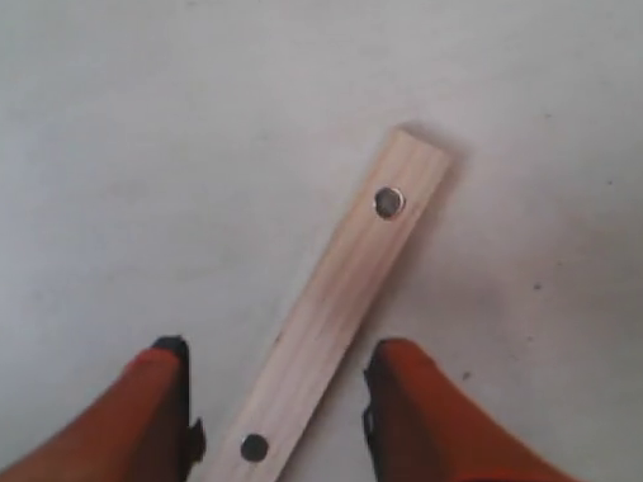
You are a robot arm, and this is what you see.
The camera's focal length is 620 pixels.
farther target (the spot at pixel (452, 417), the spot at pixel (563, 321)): the spot at pixel (563, 321)
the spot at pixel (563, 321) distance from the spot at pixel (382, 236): 5 centimeters
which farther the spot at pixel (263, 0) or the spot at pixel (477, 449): the spot at pixel (263, 0)
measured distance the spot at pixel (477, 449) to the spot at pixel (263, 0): 12 centimeters
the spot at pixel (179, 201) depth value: 17 centimeters
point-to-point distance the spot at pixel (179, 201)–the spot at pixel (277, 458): 7 centimeters
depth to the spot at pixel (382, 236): 16 centimeters
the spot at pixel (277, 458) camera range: 17 centimeters
